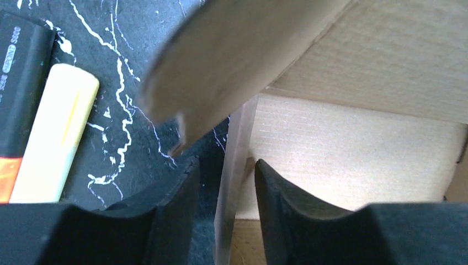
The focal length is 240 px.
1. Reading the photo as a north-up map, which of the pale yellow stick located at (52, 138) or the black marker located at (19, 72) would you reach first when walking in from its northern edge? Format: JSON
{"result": "the black marker"}
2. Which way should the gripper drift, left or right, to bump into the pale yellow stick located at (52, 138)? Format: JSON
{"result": "left"}
